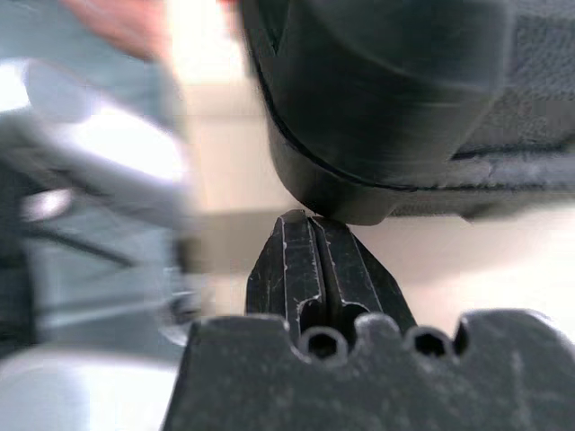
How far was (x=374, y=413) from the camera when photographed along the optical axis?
1.64 inches

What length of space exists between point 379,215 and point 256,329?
0.051 metres

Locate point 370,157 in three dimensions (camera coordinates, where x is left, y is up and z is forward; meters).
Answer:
(-0.017, 0.011, 0.068)

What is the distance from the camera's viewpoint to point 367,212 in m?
0.088

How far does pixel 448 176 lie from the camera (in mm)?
73

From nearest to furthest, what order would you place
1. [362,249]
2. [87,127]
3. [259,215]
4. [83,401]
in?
[362,249] → [259,215] → [83,401] → [87,127]

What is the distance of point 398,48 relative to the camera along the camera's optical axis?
6.1 cm

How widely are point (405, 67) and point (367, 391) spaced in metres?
0.052

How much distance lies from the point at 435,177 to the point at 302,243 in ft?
0.100

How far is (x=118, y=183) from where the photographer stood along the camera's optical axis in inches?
12.43

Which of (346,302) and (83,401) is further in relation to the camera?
(83,401)

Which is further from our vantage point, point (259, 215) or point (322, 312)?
point (259, 215)

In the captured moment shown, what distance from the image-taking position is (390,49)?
0.061 m

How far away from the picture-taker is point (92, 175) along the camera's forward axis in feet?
0.995

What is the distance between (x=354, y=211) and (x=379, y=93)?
30mm

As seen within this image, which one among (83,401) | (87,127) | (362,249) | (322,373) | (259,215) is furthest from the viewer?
(87,127)

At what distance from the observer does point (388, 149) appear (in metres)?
0.067

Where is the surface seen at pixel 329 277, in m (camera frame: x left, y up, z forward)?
(-0.009, -0.012, 0.068)

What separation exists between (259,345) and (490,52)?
6.7 cm

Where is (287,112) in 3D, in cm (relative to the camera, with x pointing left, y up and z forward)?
(-0.1, 2.1, 7.5)

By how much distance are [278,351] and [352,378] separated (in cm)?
1.0

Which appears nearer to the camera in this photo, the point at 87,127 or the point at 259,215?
the point at 259,215

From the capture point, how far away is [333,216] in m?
0.091
